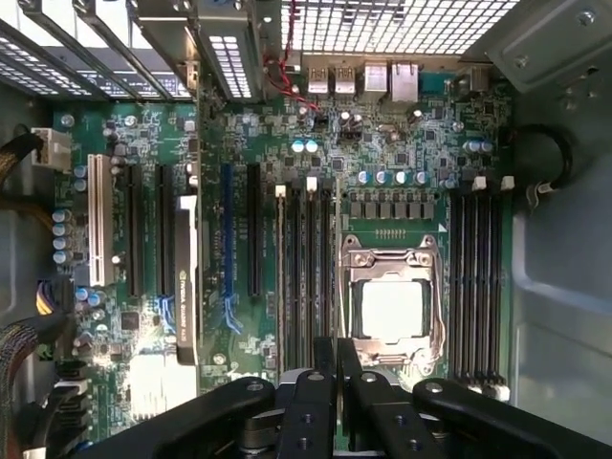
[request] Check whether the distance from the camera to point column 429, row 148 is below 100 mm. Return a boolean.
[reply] false
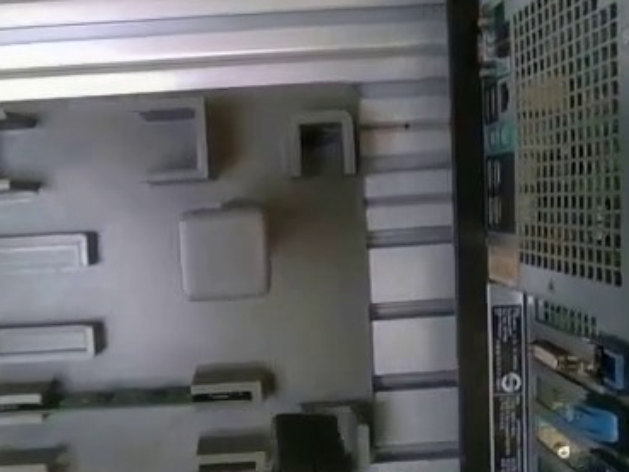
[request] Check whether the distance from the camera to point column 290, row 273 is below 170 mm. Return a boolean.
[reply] false
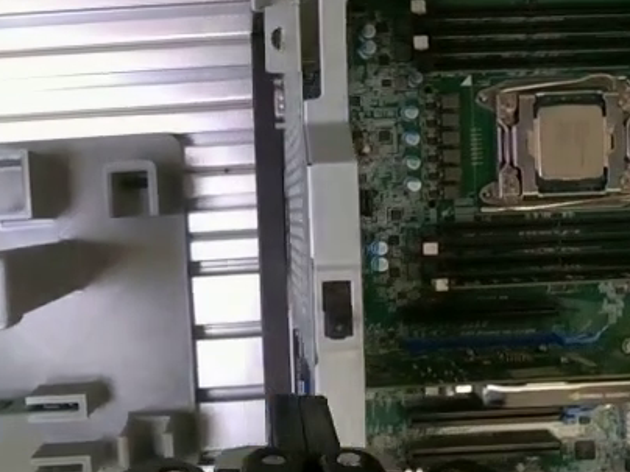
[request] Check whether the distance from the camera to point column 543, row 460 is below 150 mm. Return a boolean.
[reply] false
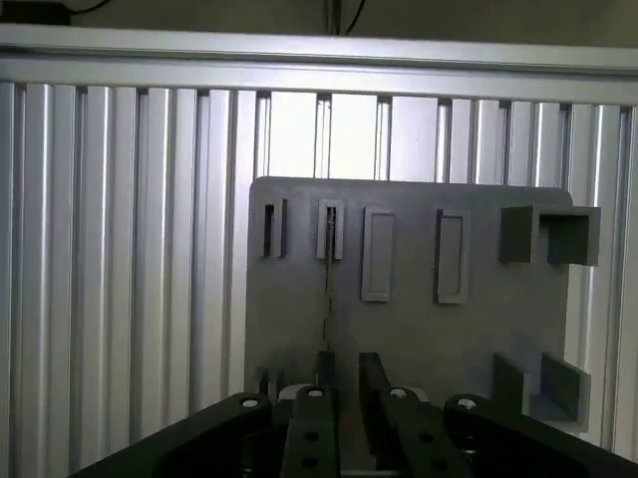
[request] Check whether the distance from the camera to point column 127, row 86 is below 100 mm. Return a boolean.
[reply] false
